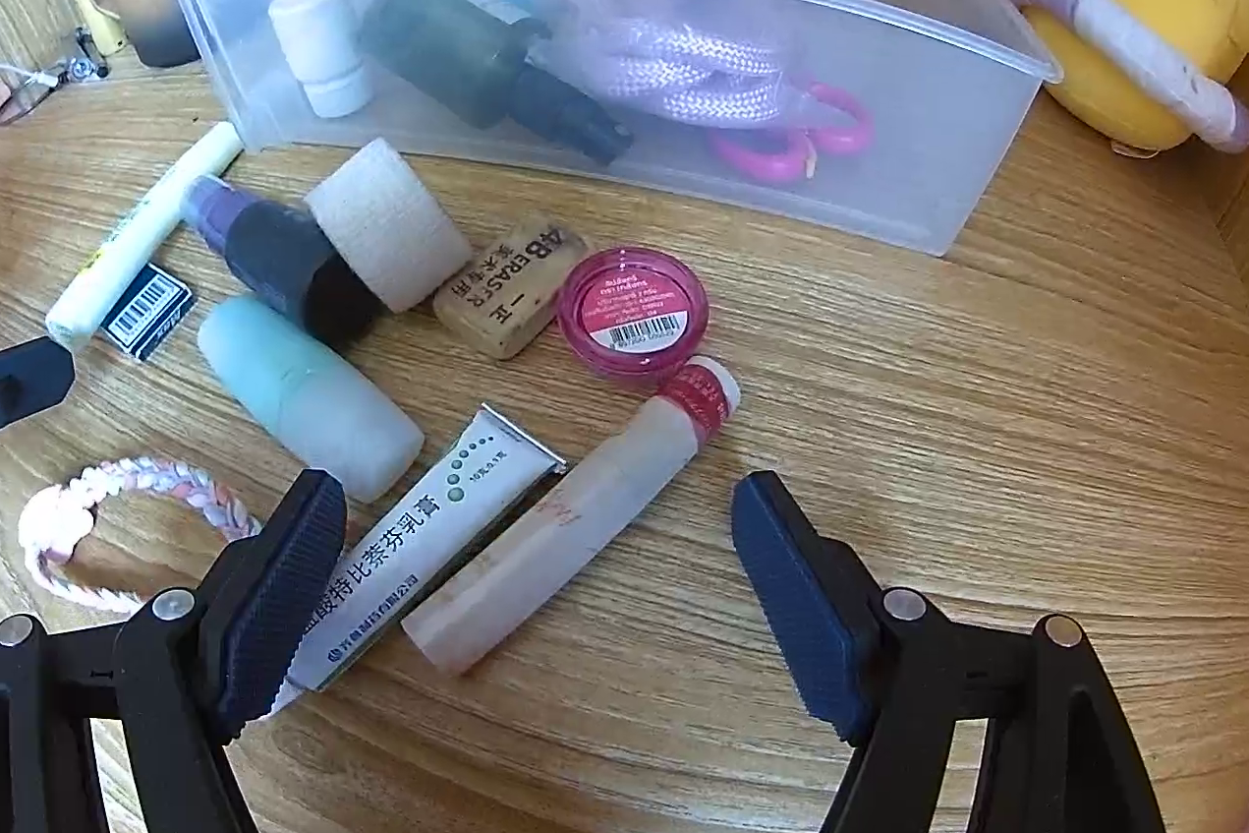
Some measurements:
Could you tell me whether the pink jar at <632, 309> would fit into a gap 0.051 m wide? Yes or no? Yes.
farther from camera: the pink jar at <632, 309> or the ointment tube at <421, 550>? The pink jar.
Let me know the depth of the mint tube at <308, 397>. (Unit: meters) 0.128 m.
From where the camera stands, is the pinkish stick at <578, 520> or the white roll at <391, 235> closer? The pinkish stick.
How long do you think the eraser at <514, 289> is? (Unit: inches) 1.6 in.
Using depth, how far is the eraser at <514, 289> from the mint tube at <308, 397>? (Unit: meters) 0.055 m.
